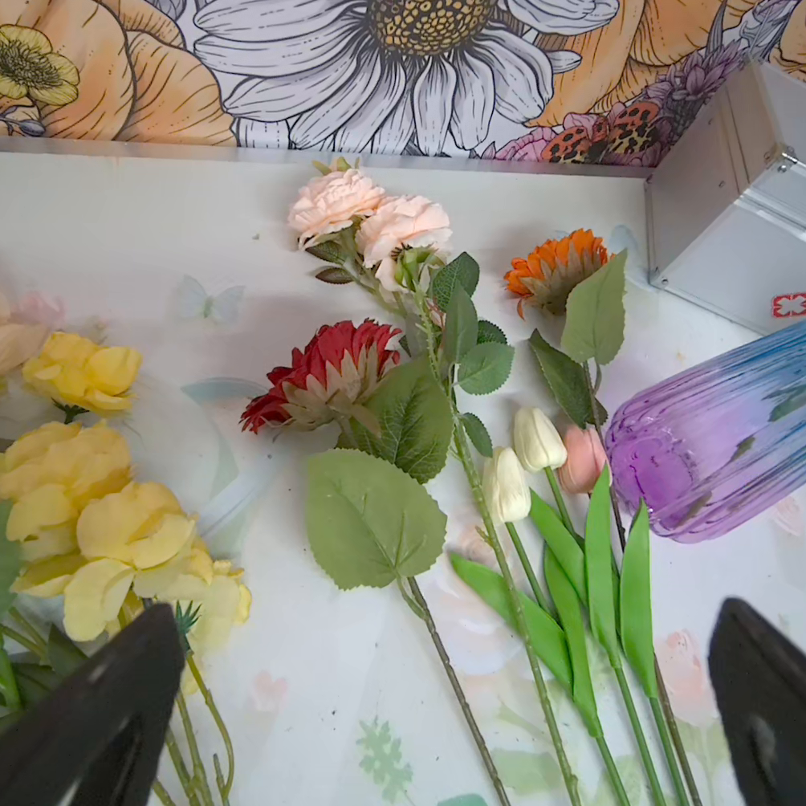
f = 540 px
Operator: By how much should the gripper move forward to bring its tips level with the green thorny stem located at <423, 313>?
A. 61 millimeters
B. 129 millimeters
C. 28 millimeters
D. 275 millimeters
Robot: D. 275 millimeters
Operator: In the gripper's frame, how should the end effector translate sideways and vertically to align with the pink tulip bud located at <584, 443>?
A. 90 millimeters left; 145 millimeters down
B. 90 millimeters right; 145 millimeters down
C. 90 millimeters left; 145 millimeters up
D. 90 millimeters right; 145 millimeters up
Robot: B. 90 millimeters right; 145 millimeters down
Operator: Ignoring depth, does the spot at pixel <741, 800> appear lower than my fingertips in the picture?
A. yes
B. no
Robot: A. yes
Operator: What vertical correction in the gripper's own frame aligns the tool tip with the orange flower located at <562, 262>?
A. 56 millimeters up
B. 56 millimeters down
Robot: B. 56 millimeters down
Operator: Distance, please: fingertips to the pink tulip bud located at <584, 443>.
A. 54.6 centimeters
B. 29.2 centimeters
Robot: B. 29.2 centimeters
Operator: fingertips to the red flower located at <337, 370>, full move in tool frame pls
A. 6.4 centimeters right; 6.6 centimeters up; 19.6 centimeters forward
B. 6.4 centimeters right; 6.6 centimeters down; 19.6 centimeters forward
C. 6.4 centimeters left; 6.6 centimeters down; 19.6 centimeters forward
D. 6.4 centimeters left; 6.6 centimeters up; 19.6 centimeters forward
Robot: C. 6.4 centimeters left; 6.6 centimeters down; 19.6 centimeters forward
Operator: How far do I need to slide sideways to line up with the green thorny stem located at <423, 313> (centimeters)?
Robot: 2.0 centimeters left
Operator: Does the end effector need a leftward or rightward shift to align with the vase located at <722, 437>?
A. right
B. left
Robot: A. right
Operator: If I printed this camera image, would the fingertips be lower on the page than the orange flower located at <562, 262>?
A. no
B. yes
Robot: B. yes
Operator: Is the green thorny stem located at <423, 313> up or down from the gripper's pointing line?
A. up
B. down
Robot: B. down
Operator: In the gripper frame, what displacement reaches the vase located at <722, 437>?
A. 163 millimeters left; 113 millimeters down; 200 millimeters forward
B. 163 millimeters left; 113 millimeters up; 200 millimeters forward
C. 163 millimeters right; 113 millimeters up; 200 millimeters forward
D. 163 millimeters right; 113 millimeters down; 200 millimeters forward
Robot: D. 163 millimeters right; 113 millimeters down; 200 millimeters forward
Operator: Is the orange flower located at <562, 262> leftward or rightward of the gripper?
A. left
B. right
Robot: B. right
